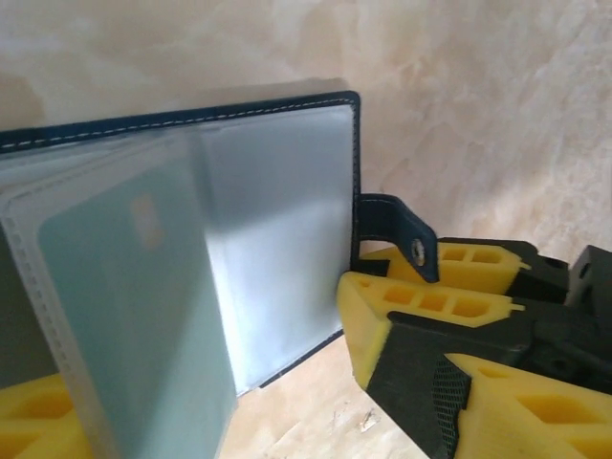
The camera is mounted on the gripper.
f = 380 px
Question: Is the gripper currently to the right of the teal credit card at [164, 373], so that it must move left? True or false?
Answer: True

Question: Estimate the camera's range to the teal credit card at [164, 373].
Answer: About 8.3 cm

